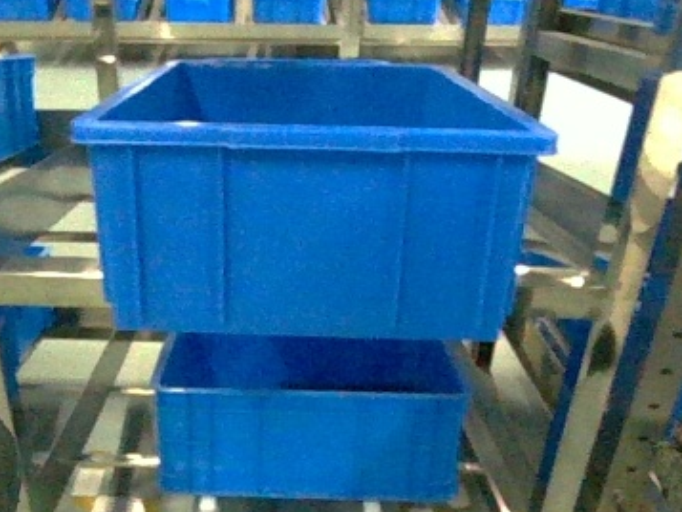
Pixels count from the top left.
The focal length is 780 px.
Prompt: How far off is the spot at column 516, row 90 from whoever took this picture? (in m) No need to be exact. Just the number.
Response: 1.38

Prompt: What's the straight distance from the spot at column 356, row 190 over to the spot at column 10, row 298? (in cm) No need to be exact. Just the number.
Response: 40

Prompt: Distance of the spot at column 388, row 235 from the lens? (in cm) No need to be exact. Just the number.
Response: 61

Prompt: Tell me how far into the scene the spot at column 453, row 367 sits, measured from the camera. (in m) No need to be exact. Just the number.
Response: 1.13

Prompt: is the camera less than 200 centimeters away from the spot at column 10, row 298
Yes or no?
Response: yes

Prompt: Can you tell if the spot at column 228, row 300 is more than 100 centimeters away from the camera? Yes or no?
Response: no

